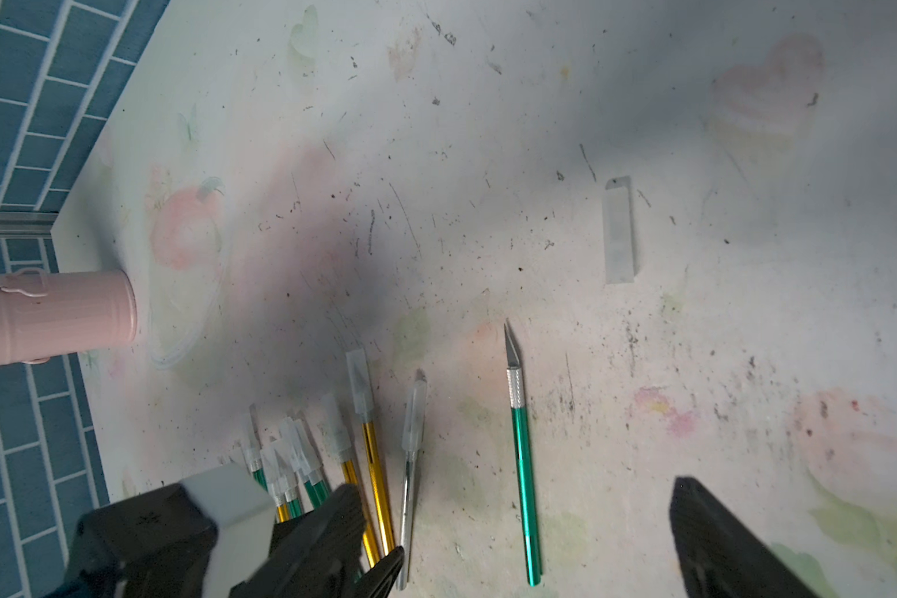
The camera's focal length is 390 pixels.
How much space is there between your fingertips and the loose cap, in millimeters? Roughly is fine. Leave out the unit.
120

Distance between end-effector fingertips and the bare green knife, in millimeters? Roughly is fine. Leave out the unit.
129

